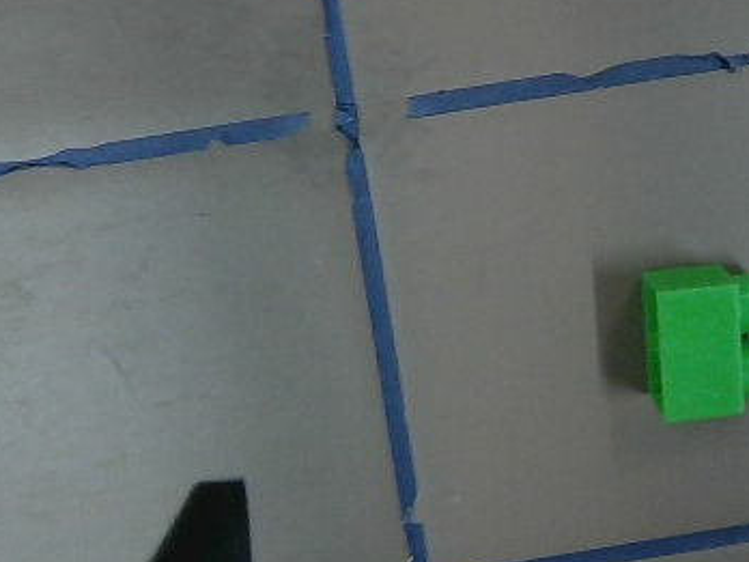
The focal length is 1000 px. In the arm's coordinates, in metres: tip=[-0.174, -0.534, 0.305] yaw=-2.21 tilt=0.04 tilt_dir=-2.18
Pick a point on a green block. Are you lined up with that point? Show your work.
Green block: pixel (707, 311)
Spot straight below the gripper: (476, 192)
Error right in the image ≈ 0.101 m
Error up in the image ≈ -0.052 m
Image right, in the arm's axes = (cos(yaw), sin(yaw)) = (cos(-2.21), sin(-2.21)) = (-0.597, -0.803)
Image up, in the arm's axes = (-sin(yaw), cos(yaw)) = (0.803, -0.597)
Move = error right × image right + error up × image up = 0.101 × (-0.597, -0.803) + (-0.052) × (0.803, -0.597) = (-0.102, -0.050) m
New position = tip + move = (-0.174, -0.534) + (-0.102, -0.050) = (-0.276, -0.584) m
Distance to move = √((-0.102)² + (-0.050)²) = 0.114 m
Lined up (within 0.02 m)? 0.114 ≥ 0.02, so no
